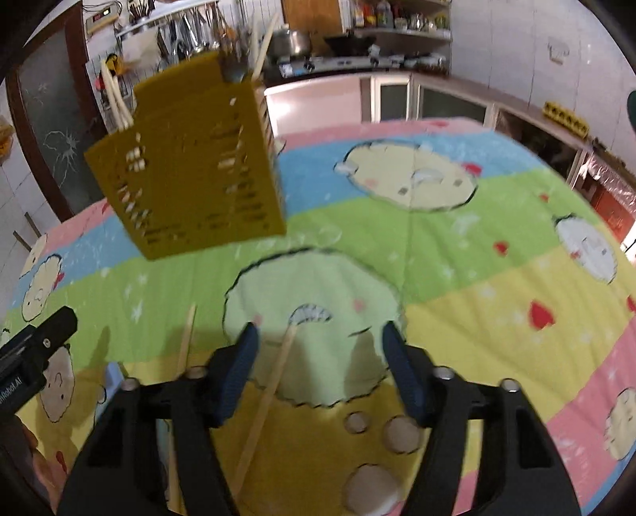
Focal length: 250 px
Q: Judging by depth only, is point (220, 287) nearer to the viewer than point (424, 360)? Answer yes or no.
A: no
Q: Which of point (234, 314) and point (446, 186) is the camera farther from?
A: point (446, 186)
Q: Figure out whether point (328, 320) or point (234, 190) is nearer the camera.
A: point (328, 320)
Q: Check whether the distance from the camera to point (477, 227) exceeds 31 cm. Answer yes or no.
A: no
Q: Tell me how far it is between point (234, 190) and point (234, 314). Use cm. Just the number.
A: 9.1
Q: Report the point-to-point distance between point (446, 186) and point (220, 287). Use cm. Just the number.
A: 23.0
